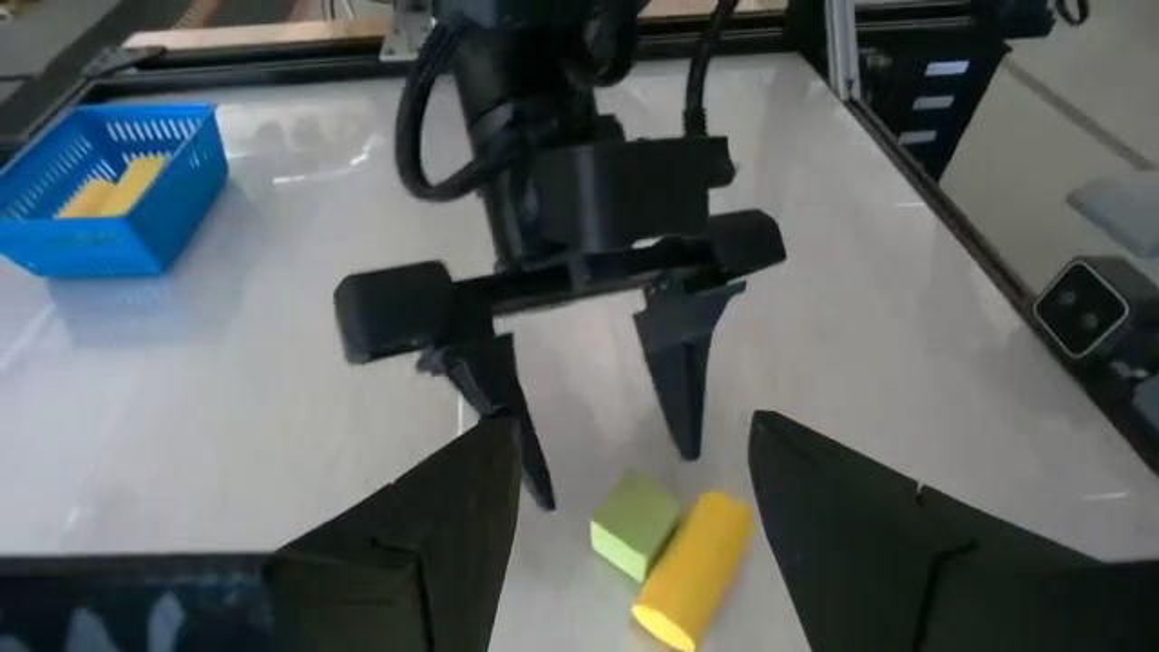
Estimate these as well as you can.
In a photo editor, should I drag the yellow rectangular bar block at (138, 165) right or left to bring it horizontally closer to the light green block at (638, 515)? right
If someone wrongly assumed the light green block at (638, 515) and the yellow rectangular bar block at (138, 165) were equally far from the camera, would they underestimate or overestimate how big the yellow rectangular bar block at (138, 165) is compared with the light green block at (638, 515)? underestimate
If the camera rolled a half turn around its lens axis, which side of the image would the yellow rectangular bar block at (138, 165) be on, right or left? right
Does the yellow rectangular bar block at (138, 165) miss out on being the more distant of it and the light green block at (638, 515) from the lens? no
